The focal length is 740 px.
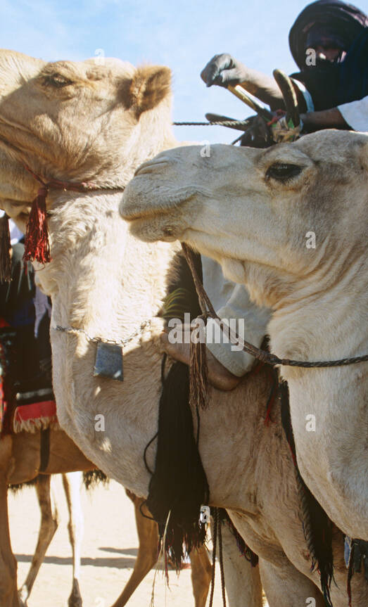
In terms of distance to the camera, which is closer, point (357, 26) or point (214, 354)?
point (214, 354)

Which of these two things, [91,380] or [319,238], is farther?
[91,380]

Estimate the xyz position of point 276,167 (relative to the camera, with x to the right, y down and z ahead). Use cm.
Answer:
(29, -43, 237)

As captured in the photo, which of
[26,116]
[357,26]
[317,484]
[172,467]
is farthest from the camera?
[357,26]

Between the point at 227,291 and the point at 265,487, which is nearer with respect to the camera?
the point at 265,487

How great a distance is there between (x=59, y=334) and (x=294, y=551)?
132 cm

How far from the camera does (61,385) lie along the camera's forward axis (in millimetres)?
3124

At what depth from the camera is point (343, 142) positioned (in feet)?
7.80

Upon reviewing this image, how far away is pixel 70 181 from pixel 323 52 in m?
1.97

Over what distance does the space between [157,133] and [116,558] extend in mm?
8267

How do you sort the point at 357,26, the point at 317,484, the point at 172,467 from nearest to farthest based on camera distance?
the point at 317,484 < the point at 172,467 < the point at 357,26

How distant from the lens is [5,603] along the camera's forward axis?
17.3ft

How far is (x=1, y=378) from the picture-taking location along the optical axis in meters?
5.55

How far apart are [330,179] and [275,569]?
162cm

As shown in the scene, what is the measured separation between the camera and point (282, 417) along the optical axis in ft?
9.28

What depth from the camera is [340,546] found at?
103 inches

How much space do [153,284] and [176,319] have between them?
20cm

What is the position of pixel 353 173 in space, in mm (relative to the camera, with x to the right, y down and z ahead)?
(527, -402, 2324)

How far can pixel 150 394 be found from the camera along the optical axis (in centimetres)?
300

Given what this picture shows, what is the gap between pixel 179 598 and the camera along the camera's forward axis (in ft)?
26.1

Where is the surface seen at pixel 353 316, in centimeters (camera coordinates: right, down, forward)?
(51, 4, 222)

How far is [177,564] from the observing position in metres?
3.05

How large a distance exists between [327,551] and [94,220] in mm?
1692
